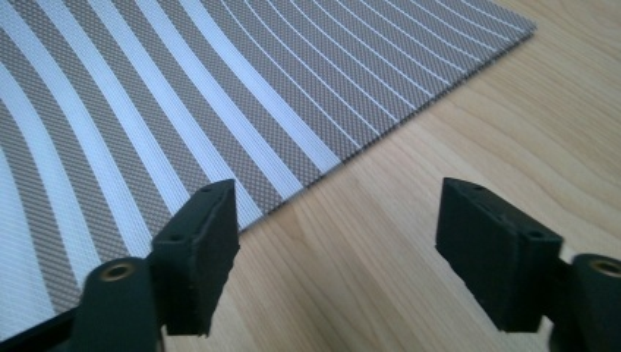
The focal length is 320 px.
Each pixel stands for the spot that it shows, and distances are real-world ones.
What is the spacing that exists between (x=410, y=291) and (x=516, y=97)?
12.4 cm

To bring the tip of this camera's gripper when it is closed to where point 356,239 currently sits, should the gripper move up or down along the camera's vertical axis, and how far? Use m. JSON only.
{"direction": "down", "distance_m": 0.020}

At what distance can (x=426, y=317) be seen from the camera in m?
0.13

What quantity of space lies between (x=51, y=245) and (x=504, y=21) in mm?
279

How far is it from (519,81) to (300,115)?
0.413ft

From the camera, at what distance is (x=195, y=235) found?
0.07 m

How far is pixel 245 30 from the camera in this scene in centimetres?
20.2

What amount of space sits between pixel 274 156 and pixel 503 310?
116 millimetres

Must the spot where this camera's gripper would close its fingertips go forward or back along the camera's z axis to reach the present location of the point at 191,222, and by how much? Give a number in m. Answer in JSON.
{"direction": "back", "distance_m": 0.039}

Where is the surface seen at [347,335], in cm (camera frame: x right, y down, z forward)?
(1.5, 6.2, 12.5)

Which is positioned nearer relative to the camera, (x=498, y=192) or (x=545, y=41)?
(x=498, y=192)

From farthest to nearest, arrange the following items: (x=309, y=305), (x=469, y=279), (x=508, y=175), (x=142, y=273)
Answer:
(x=508, y=175), (x=309, y=305), (x=469, y=279), (x=142, y=273)

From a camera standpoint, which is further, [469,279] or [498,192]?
[498,192]

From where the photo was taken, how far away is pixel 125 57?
19.2 cm

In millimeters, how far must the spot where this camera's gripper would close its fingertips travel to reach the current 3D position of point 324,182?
43

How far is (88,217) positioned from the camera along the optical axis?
0.489 feet

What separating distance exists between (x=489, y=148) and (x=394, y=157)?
0.05m

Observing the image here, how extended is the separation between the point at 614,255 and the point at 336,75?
0.15 meters

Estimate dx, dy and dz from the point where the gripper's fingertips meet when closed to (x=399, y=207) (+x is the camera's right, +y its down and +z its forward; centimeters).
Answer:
(3.3, 0.6, 3.6)

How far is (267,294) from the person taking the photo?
133 millimetres

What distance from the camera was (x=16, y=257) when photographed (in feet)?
0.46

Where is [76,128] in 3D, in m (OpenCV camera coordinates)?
(-0.127, -0.027, 0.172)

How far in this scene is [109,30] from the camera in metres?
0.20

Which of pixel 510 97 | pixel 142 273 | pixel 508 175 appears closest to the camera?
pixel 142 273

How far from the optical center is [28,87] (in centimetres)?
18.4

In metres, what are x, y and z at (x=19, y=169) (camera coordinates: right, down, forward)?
(-0.148, -0.004, 0.162)
